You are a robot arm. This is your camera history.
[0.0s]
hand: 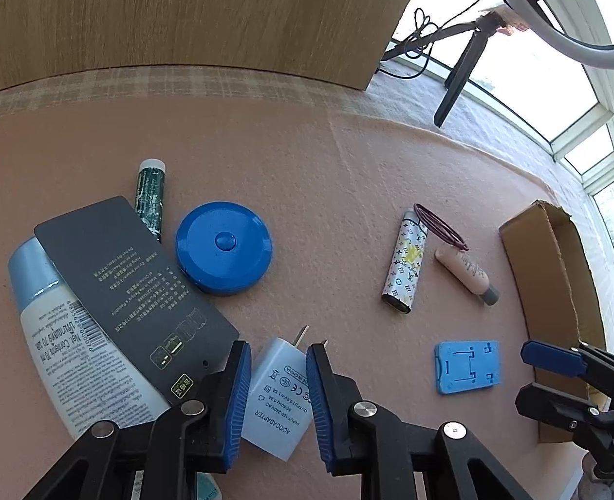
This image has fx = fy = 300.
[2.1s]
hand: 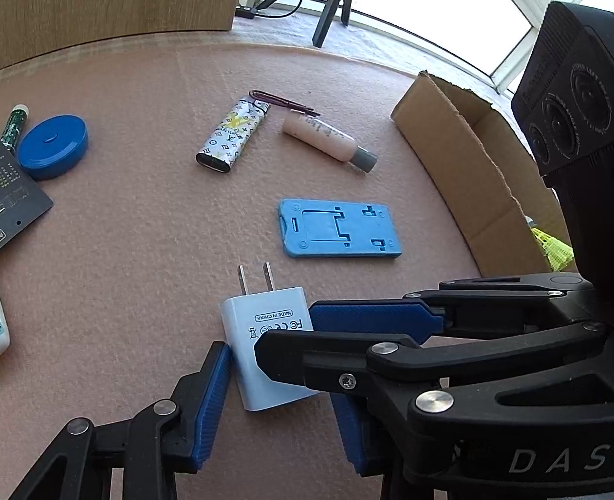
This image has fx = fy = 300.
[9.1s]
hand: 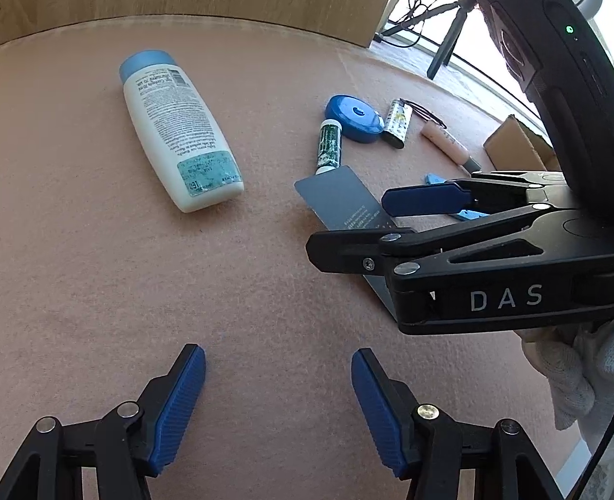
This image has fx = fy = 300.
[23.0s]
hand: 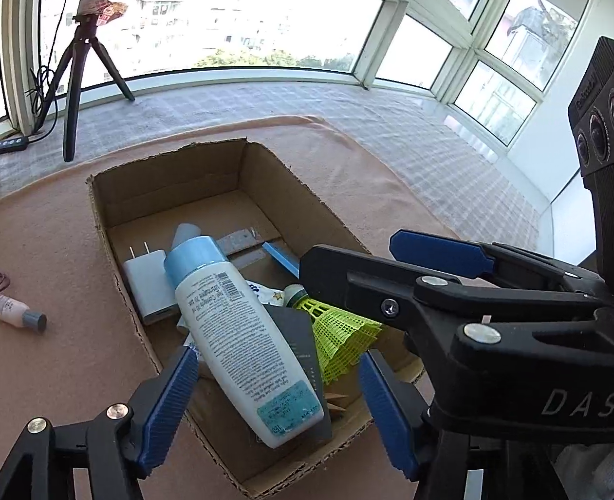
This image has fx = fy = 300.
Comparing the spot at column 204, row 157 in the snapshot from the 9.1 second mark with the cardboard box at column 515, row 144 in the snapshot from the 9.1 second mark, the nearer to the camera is the spot at column 204, row 157 in the snapshot from the 9.1 second mark.
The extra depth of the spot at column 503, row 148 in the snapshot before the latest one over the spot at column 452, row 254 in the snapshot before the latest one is 21.7 centimeters.
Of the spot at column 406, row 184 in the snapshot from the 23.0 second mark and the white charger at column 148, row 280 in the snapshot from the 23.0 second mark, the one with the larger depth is the spot at column 406, row 184 in the snapshot from the 23.0 second mark.
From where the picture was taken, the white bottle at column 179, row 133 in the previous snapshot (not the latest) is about 13.9 centimeters away.
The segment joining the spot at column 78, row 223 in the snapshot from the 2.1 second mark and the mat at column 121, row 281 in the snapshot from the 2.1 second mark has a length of 4.4 centimeters.
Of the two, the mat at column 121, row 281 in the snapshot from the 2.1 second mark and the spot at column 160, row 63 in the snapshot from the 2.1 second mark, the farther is the spot at column 160, row 63 in the snapshot from the 2.1 second mark.
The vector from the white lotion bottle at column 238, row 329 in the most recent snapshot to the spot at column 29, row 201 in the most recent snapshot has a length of 29.2 centimeters.
